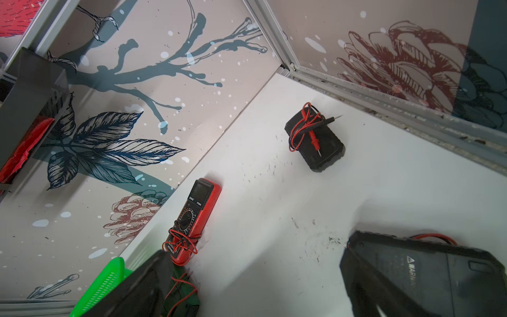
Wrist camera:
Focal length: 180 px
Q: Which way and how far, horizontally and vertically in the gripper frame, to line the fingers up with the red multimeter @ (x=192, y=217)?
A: left 15.6 cm; down 23.3 cm
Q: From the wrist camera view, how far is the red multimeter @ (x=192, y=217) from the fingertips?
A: around 38.7 cm
